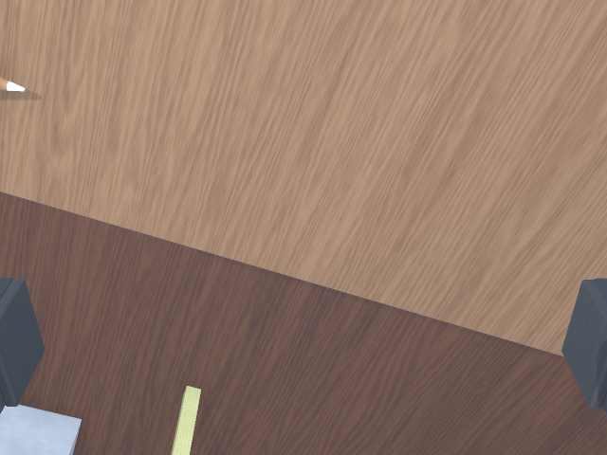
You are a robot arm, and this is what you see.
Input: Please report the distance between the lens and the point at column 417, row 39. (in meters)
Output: 0.352
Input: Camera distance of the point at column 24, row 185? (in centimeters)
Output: 40.7
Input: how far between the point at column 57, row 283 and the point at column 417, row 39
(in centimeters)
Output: 149.8
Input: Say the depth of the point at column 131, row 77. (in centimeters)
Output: 36.5
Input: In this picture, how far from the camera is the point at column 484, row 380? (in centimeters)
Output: 184.1
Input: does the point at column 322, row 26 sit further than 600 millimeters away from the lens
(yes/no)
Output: No.
